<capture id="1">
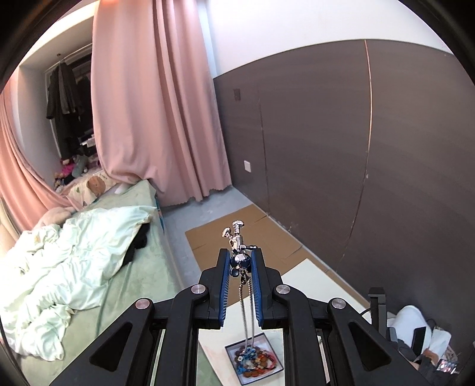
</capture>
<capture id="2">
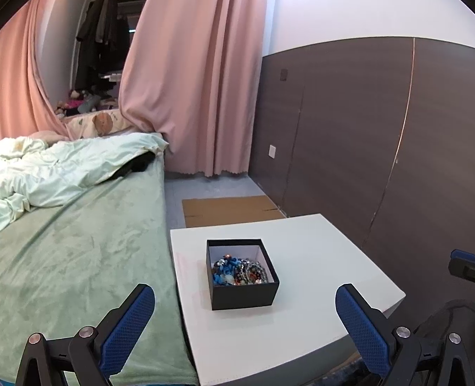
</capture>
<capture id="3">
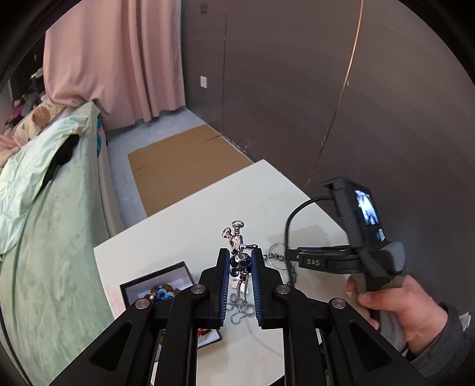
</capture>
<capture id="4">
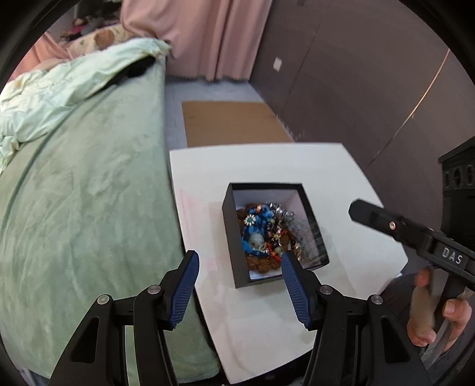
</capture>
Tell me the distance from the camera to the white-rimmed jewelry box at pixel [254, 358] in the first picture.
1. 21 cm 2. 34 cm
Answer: 2
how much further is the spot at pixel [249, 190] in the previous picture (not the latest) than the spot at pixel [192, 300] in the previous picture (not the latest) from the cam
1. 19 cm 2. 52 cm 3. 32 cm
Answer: 3
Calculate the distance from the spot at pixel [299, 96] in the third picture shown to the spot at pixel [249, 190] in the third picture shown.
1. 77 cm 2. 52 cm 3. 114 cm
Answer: 2
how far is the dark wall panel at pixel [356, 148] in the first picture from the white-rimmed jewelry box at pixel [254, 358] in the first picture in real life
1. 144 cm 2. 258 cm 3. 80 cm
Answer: 3
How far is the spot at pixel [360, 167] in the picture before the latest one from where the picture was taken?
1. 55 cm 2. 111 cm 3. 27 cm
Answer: 1
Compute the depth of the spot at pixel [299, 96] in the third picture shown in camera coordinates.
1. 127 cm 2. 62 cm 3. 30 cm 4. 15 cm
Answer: 2
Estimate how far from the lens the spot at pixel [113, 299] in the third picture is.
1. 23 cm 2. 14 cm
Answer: 1
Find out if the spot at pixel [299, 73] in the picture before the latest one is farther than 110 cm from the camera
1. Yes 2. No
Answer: 2
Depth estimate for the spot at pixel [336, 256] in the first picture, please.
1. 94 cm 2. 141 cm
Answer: 1
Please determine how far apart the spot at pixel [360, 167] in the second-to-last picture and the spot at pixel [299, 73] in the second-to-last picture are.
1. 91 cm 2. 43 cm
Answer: 2
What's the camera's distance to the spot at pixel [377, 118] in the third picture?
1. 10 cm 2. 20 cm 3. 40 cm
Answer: 3
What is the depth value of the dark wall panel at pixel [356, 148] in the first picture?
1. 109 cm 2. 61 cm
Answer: 2
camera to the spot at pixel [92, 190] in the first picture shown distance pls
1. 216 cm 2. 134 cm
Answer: 2
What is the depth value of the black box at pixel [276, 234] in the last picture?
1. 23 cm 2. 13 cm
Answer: 1
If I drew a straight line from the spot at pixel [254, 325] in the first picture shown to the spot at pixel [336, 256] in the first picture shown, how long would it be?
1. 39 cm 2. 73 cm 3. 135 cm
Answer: 2
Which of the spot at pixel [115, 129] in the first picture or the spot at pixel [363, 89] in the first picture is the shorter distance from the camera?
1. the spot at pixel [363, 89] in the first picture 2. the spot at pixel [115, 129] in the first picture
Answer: 1
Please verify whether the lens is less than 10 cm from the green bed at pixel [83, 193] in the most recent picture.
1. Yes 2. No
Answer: 2
